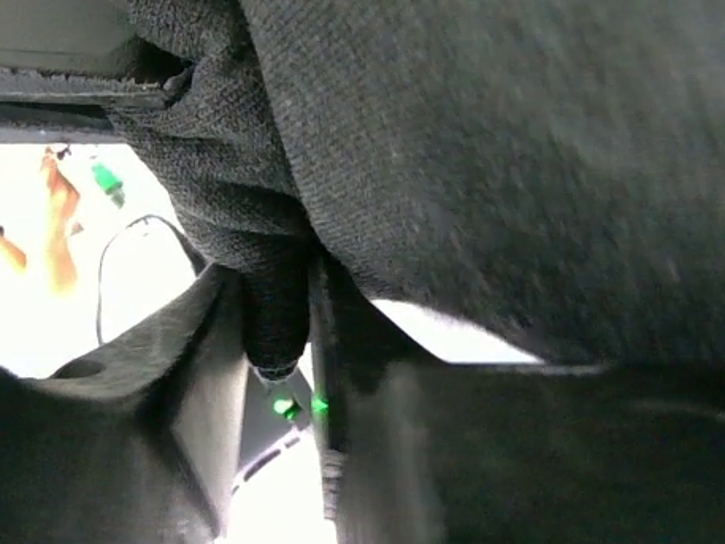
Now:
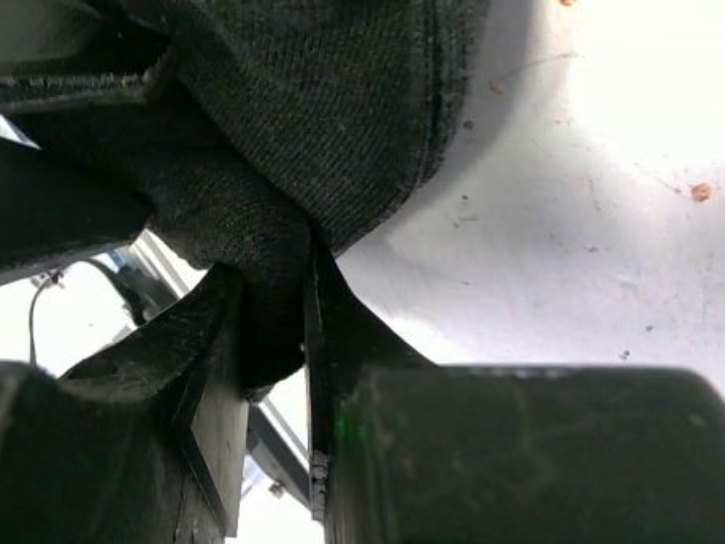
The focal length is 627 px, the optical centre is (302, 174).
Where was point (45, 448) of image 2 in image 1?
on the gripper
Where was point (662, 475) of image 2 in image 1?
on the gripper
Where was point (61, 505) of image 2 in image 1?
on the gripper
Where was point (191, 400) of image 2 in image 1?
on the gripper
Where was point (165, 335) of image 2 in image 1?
on the gripper
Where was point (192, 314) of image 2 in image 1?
on the gripper
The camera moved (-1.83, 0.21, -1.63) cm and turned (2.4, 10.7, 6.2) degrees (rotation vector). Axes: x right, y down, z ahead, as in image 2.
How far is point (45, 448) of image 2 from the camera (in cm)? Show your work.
Same point in image 1: it moves with the camera, so can't triangulate
Estimated depth ≈ 3.8 cm
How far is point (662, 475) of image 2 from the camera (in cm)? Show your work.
Same point in image 1: it moves with the camera, so can't triangulate
Estimated depth ≈ 3.1 cm
